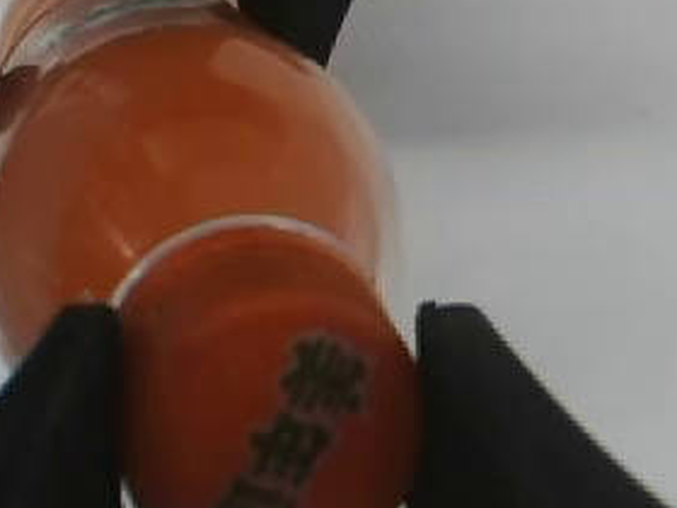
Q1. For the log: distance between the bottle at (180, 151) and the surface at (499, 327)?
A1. around 25.1cm

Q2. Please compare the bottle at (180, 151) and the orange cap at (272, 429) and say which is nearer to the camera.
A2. the orange cap

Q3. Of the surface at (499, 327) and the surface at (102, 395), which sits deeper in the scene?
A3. the surface at (499, 327)

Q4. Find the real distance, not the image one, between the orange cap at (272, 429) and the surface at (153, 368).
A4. around 1.2cm

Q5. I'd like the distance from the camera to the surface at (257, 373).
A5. around 10.5cm

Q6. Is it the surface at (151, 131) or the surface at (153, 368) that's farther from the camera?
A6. the surface at (151, 131)

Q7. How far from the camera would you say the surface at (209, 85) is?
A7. around 14.8cm

